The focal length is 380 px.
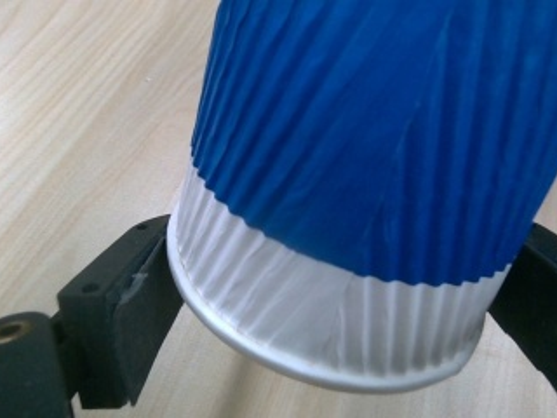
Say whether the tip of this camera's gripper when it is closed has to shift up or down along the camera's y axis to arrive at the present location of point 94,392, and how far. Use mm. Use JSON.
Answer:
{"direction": "down", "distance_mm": 26}

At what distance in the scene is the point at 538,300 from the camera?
69 mm

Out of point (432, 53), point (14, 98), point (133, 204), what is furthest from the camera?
point (14, 98)

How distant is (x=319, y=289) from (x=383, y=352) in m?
0.017

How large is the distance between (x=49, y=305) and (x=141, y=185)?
0.067 meters

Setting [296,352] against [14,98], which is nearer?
[296,352]

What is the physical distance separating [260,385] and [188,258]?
0.106 meters

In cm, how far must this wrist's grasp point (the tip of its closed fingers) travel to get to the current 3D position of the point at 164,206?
10.5

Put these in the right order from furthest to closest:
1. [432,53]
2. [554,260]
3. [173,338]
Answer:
[173,338]
[554,260]
[432,53]

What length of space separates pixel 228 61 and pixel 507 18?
0.123 feet

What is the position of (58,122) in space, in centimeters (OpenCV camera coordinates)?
(-11.7, -4.6, 20.5)

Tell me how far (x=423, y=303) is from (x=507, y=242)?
0.017m

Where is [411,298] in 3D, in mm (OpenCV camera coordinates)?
(21, 14, 60)

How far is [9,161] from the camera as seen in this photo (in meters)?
0.193

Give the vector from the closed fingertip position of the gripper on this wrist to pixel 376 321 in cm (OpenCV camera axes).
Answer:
(0.2, 1.1, -5.2)

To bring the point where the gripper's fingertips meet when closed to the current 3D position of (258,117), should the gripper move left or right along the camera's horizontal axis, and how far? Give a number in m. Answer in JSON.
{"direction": "left", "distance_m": 0.017}

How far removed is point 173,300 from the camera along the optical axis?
8.7cm

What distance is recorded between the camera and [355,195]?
0.052 meters

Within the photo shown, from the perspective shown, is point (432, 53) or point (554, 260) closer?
point (432, 53)

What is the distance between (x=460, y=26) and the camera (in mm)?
41

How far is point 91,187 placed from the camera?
191 mm

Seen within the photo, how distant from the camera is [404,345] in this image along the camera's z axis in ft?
0.212

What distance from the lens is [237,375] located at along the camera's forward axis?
160 millimetres

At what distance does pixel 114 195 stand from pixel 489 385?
198 millimetres

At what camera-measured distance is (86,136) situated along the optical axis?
8.00 inches

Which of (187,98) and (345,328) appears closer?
(345,328)

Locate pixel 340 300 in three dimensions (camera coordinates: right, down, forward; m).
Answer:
(0.010, 0.015, 0.060)
